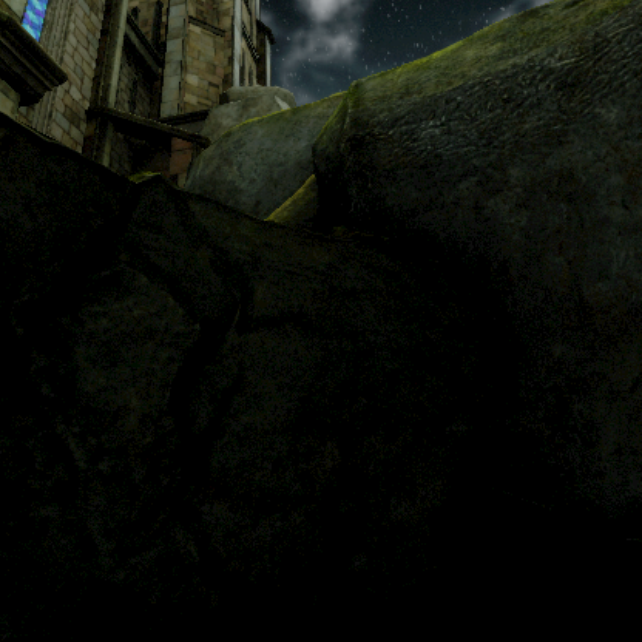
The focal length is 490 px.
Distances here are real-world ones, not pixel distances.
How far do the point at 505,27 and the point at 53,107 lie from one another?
36.9 feet

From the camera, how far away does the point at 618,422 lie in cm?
288

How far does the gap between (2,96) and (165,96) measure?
1192cm

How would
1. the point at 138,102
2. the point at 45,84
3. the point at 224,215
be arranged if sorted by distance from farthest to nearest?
1. the point at 138,102
2. the point at 45,84
3. the point at 224,215

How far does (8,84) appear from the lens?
201 inches

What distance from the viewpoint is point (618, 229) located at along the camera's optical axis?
289 cm

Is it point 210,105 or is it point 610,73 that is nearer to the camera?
point 610,73

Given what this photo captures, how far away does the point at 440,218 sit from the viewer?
132 inches

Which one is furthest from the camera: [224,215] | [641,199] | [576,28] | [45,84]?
[45,84]

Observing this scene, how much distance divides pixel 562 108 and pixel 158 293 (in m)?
2.76

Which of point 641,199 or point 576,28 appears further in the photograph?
point 576,28

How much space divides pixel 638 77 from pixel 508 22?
1.16 meters

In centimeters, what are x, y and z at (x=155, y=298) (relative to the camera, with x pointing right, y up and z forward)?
(-63, 10, 186)

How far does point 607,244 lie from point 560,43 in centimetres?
139

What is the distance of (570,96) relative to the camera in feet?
9.89

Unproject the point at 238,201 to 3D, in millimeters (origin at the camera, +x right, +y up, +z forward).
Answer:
(-992, 1448, 5705)

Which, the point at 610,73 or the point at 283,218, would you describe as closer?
the point at 610,73

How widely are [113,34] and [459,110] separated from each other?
544 inches

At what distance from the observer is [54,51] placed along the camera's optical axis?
11.4 m

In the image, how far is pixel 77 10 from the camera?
1213 centimetres

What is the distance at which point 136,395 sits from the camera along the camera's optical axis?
1713 millimetres

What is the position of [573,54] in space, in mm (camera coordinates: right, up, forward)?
(1626, 1727, 3013)

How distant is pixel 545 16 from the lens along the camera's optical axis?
10.9 feet
